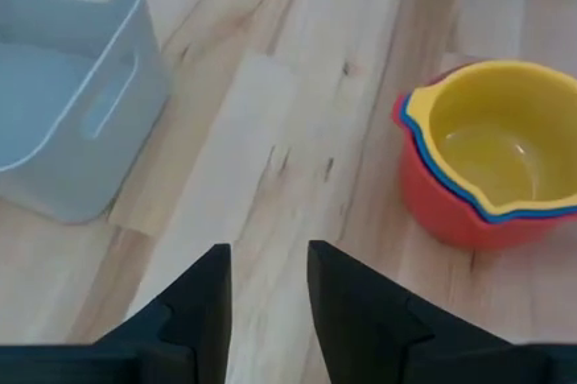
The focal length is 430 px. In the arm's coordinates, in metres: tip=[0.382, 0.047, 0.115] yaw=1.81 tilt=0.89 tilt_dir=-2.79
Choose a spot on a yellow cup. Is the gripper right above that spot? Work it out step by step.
Yellow cup: at (534, 148)
Going straight down, the gripper lands at: (283, 346)
Offset right in the image ≈ 0.138 m
Offset up in the image ≈ 0.091 m
Image right, in the arm's axes = (cos(yaw), sin(yaw)) = (cos(1.81), sin(1.81)) = (-0.237, 0.972)
Image up, in the arm's axes = (-sin(yaw), cos(yaw)) = (-0.972, -0.237)
Move = offset right · image right + offset up · image up = 0.138 · (-0.237, 0.972) + 0.091 · (-0.972, -0.237) = (-0.121, 0.113) m
Goal = tip + move = (0.382, 0.047) + (-0.121, 0.113) = (0.261, 0.160) m
Distance to move = √((-0.121)² + 0.113²) = 0.166 m
Lined up (within 0.02 m)? 0.166 ≥ 0.02, so no
